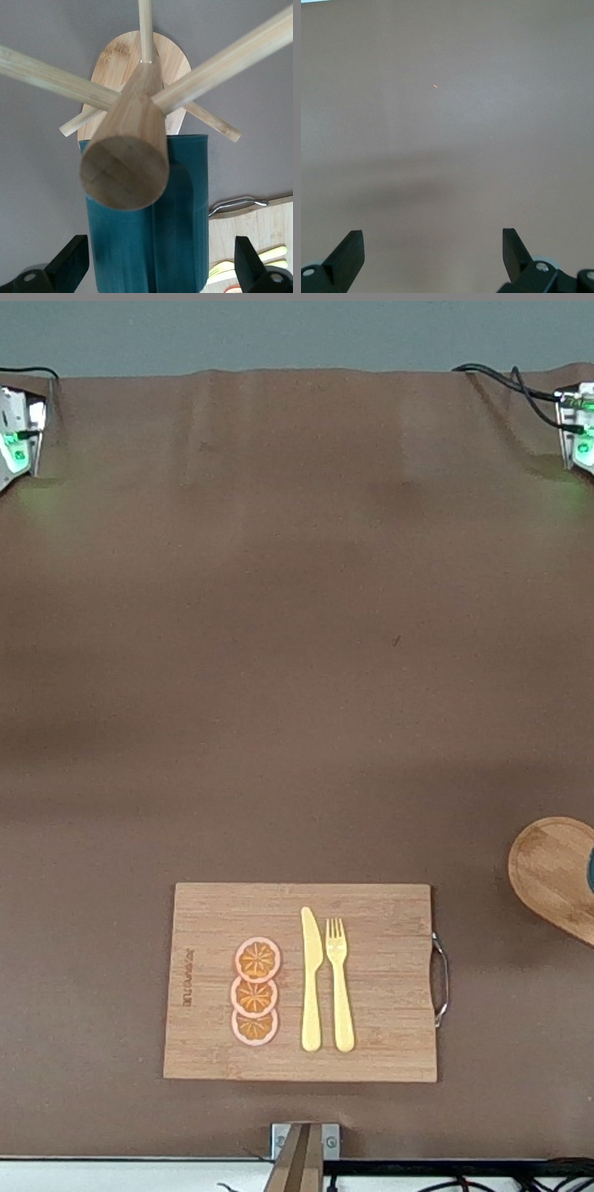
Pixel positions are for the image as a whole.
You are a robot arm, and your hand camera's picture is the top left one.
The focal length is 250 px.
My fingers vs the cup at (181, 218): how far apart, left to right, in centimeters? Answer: right: 1.2
